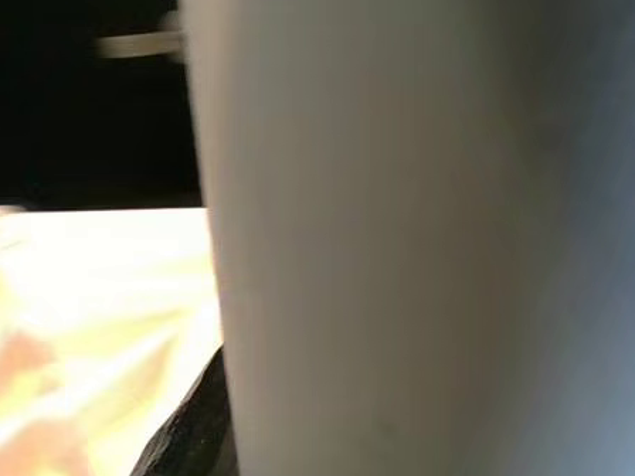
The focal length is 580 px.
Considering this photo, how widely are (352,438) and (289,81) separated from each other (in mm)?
35

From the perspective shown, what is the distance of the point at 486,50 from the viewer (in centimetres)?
4.3

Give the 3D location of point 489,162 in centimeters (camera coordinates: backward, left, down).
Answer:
(-4.5, -1.4, -0.6)

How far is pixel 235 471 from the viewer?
0.208 feet

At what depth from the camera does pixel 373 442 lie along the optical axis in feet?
0.184

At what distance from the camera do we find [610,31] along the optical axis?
41 mm

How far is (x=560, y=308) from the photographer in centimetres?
4.8

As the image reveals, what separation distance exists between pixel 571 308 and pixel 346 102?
0.086 feet

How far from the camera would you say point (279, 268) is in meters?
0.055

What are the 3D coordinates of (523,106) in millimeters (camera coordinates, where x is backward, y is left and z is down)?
(-44, -16, -10)

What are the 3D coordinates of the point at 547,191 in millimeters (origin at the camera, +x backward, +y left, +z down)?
(-45, -19, -4)

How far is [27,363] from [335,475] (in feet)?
0.844

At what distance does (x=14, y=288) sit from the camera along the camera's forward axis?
0.337 meters

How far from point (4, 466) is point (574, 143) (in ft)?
0.756

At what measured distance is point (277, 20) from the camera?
0.155ft

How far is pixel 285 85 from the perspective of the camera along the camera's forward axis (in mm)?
49
